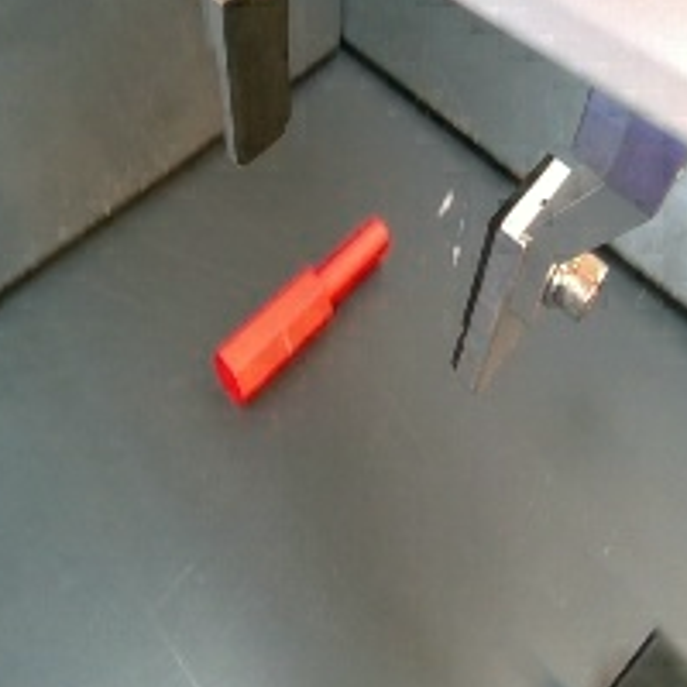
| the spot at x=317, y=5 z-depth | 35 cm |
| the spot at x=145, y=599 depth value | 20 cm |
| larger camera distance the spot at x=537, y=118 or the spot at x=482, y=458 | The spot at x=537, y=118 |
